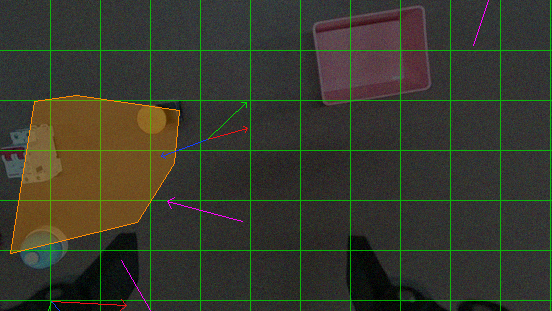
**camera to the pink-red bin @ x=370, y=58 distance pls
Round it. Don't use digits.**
fifty-three centimetres

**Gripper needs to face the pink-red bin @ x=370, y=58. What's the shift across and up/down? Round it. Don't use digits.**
right by sixteen centimetres and up by ten centimetres

